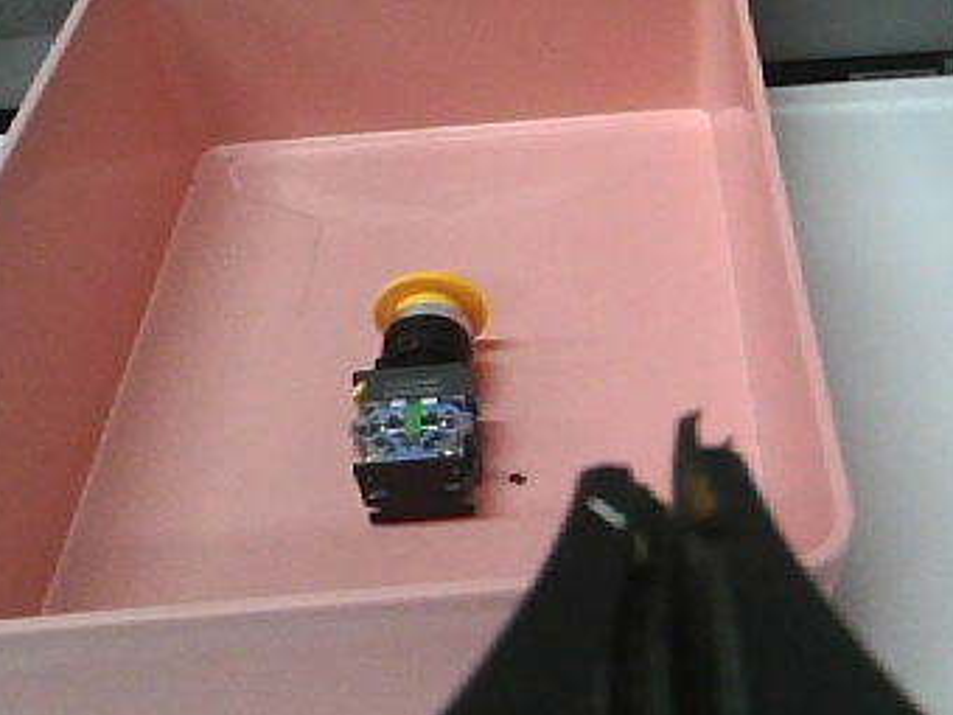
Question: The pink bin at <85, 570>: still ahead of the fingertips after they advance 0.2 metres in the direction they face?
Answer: Yes

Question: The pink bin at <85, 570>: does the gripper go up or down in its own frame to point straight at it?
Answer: Down.

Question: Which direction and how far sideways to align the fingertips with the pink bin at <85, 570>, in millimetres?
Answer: 173 millimetres left.

